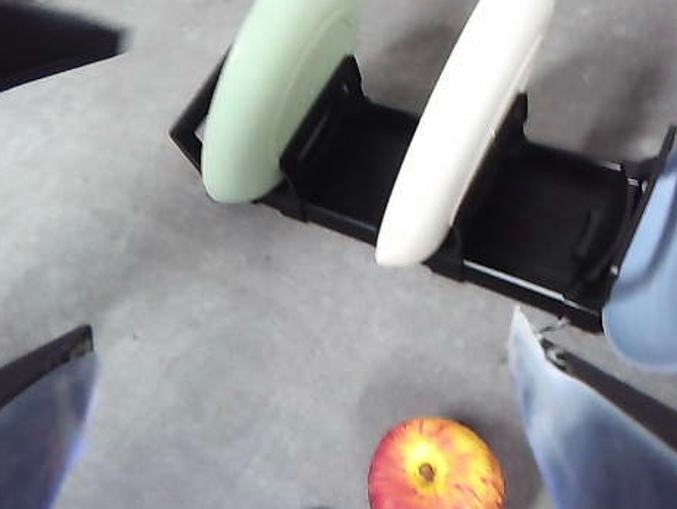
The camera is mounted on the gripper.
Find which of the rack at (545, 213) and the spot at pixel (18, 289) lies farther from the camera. The spot at pixel (18, 289)
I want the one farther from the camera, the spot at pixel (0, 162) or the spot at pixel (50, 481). The spot at pixel (0, 162)
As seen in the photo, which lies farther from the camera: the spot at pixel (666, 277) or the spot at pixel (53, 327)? The spot at pixel (53, 327)
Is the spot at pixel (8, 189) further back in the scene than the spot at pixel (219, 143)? Yes
